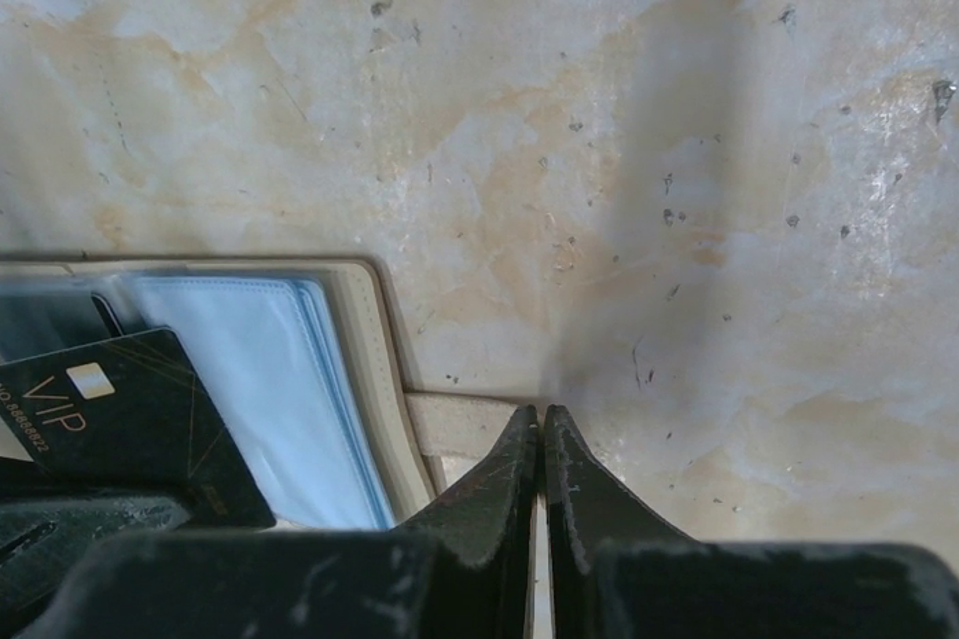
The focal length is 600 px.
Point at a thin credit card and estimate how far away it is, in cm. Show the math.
Position in the image: (103, 406)
Opposite edges: (71, 477), (211, 401)
Span in the image = √((211 − 71)² + (477 − 401)²) = 159 px
True span ≈ 4.9 cm
Distance = focal length × true span / span in the image = 600 × 4.9 / 159 = 18.5 cm
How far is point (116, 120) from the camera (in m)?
0.151
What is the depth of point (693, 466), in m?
0.158
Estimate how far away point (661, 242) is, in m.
0.129
